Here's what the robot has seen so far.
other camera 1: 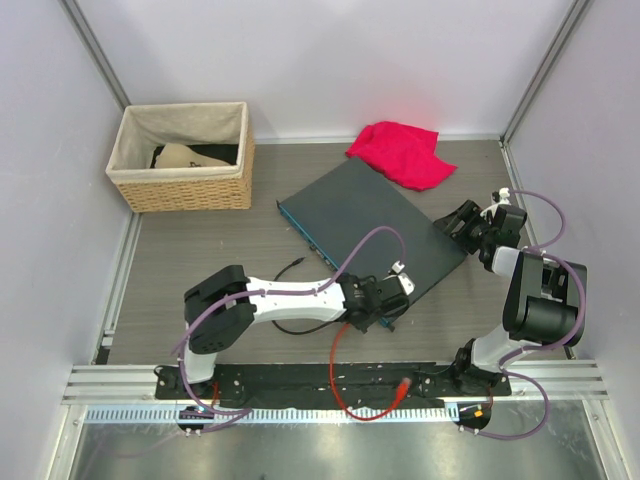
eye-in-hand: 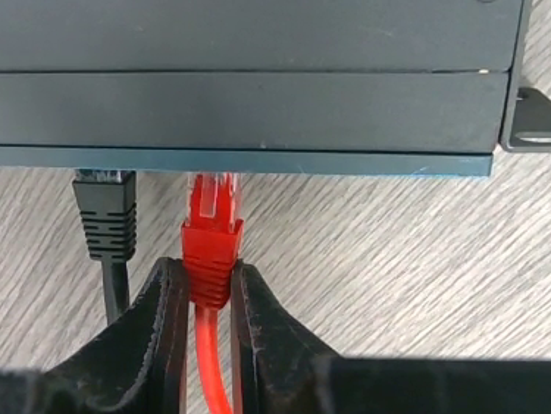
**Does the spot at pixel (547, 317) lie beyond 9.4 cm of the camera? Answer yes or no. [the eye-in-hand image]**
Yes.

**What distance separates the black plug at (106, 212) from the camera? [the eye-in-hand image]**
13.5 cm.

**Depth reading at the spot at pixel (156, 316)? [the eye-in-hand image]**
9.8 cm.

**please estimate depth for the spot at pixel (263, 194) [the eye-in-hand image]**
16.5 cm.

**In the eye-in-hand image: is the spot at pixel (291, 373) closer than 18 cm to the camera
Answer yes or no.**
Yes.

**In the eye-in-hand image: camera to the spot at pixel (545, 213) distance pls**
16.1 cm.

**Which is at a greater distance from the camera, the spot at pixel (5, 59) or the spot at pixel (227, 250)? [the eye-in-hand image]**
The spot at pixel (227, 250).

